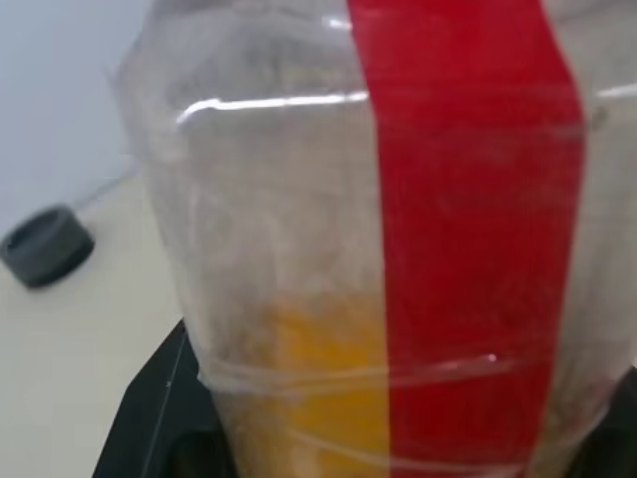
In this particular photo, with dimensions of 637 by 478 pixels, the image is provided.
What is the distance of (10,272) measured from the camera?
1.466 feet

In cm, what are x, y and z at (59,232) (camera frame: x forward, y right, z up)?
(40.6, -19.0, 0.5)

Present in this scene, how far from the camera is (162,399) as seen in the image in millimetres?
65

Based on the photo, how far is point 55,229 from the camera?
0.406m

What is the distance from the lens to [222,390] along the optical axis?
64mm

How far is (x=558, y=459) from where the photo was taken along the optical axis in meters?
0.063

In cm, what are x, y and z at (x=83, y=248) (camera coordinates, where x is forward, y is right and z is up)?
(41.8, -17.7, -0.7)

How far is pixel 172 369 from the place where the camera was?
69 millimetres

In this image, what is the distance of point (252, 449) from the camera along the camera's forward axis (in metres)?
0.063

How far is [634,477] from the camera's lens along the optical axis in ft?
0.208

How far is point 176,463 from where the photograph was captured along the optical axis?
61mm
